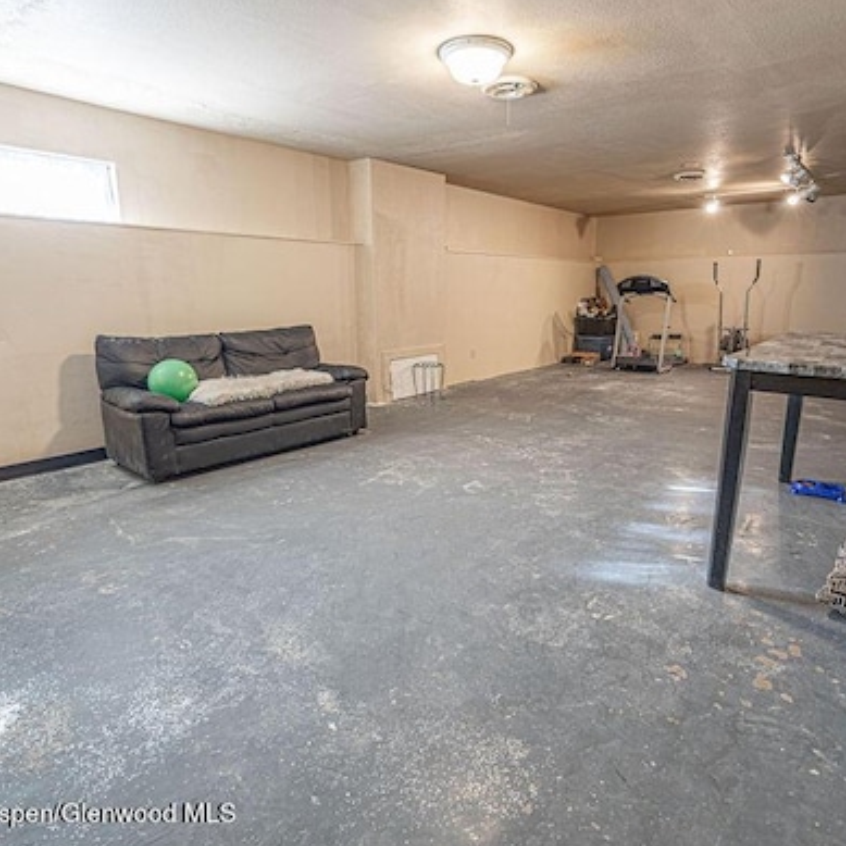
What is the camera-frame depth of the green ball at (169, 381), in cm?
369.7
